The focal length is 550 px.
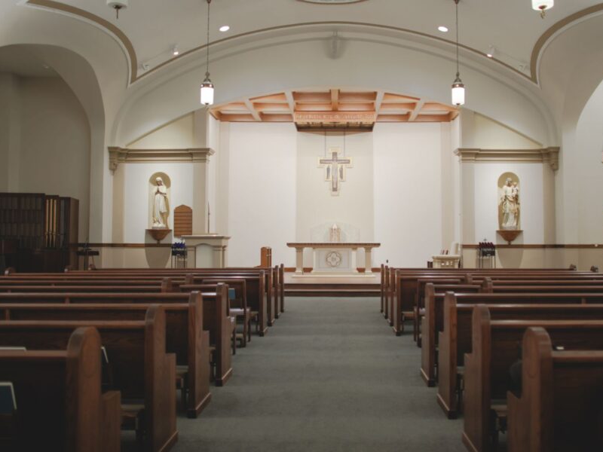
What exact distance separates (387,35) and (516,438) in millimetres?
10281

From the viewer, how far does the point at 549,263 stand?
38.4 ft

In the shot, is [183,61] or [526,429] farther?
[183,61]

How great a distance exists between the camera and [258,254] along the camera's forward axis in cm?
1504

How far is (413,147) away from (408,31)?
14.5ft

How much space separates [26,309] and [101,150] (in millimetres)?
9005

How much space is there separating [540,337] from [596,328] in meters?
0.89

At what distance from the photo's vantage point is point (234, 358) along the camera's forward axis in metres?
5.16

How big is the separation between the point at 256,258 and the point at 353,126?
4.43 metres

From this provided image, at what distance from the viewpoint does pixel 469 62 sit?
11.5 meters

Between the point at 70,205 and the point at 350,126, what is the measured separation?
7.26 m

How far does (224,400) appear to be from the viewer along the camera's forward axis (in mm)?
3886

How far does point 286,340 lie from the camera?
19.4ft

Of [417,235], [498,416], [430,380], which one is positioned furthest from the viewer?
[417,235]

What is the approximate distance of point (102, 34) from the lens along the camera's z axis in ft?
31.7

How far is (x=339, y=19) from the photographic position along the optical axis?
10.8 meters

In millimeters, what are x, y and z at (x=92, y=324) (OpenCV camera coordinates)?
(-992, 468, 2711)

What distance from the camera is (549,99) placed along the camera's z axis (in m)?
11.1

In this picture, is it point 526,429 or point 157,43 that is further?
point 157,43

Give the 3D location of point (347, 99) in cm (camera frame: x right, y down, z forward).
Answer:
(114, -310, 1352)

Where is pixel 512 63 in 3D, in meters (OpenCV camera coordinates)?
(4.24, -3.26, 10.82)

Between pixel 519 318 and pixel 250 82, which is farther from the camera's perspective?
pixel 250 82

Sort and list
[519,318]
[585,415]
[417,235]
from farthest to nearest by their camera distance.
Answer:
1. [417,235]
2. [519,318]
3. [585,415]
